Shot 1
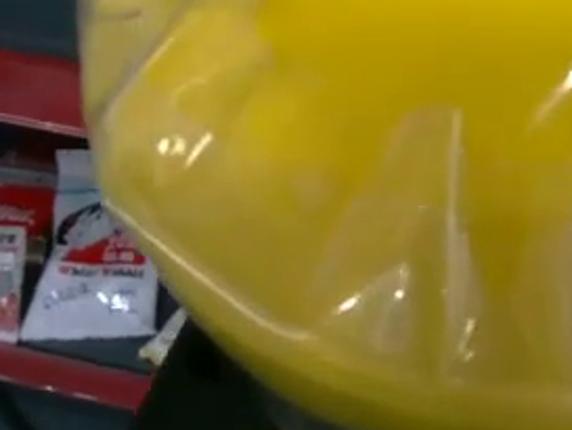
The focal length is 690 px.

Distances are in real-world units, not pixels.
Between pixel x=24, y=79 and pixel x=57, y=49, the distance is 2.4 cm.
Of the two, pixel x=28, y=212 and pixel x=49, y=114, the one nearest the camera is pixel x=49, y=114.
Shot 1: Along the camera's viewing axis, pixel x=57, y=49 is 38.8 cm out.
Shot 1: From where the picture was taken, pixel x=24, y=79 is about 38.8 cm away.
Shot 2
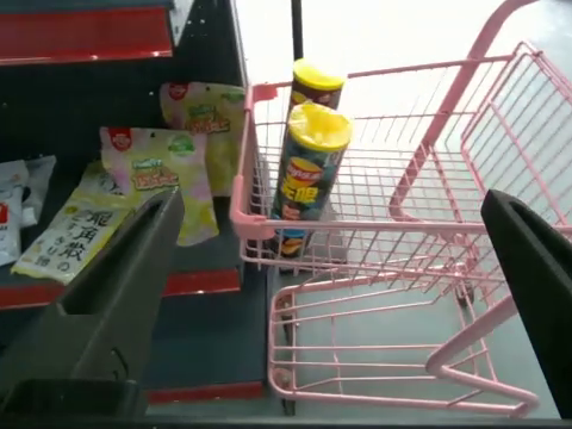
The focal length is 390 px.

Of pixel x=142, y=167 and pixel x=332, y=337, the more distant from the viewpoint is pixel x=332, y=337.
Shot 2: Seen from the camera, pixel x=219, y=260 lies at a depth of 67.8 cm.
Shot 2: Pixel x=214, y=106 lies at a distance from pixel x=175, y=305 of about 59.9 cm.
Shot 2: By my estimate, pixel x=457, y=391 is 102.6 cm from the camera.
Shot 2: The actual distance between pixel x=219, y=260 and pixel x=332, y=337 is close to 58.7 cm.
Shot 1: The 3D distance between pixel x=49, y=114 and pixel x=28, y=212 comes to 43.3 cm.
